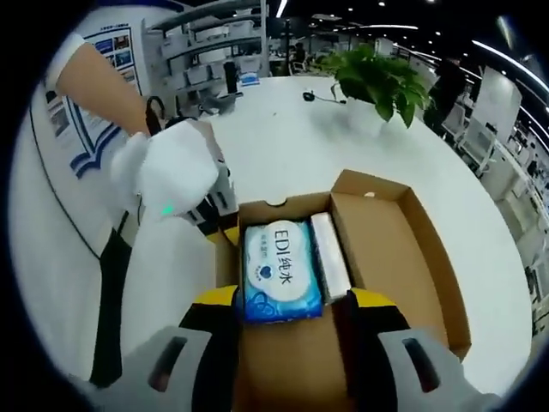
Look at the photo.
Between pixel (171, 168) and pixel (419, 173), which is nearer the lens? Answer in a sentence.
=> Pixel (171, 168) is in front.
How far does the camera sit from pixel (293, 257)? Tell me briefly.
=> Somewhere near 8.6 inches.
Pixel (215, 215) vs pixel (384, 199): is the first one nearer the camera?
=> yes
